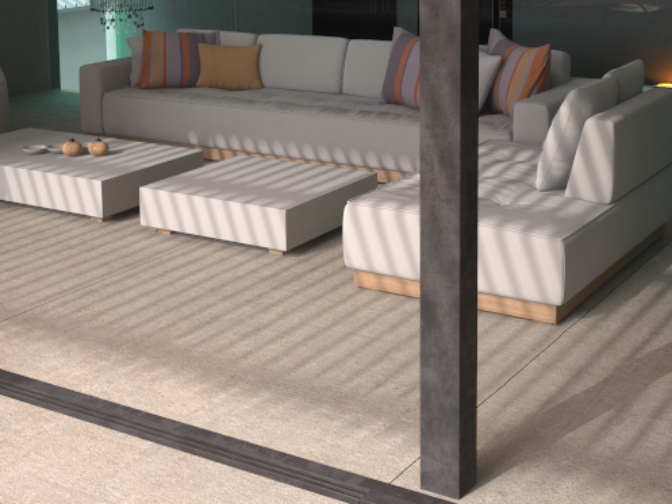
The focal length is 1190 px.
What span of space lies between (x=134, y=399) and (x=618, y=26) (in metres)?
4.92

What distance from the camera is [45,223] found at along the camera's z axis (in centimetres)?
640

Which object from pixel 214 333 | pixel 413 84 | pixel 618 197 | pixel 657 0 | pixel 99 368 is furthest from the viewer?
pixel 657 0

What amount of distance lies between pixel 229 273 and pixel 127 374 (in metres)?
1.22

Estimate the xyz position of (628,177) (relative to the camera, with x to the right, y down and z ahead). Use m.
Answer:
(1.29, -0.34, 5.40)

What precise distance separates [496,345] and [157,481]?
5.17 feet

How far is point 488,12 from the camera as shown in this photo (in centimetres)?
836

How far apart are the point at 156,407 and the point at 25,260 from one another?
1888 millimetres

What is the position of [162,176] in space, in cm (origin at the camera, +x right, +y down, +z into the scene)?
(-97, -42, 671)

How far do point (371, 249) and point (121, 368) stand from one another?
1.27 m

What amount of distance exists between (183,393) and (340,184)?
2139 mm

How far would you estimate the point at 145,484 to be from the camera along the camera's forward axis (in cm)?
371

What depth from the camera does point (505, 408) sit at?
4202 mm

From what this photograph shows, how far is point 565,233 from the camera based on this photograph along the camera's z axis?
4872mm

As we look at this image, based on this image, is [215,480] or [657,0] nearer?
[215,480]

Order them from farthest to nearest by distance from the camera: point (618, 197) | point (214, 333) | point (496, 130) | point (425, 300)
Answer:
1. point (496, 130)
2. point (618, 197)
3. point (214, 333)
4. point (425, 300)

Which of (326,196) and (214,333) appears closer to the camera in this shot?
(214,333)

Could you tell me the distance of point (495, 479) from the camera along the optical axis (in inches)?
147

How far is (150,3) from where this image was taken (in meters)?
9.88

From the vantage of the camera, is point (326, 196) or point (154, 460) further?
point (326, 196)

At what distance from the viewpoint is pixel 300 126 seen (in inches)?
289

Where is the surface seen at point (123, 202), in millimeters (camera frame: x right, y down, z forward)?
(-1148, -265, 6448)

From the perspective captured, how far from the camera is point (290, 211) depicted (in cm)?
573
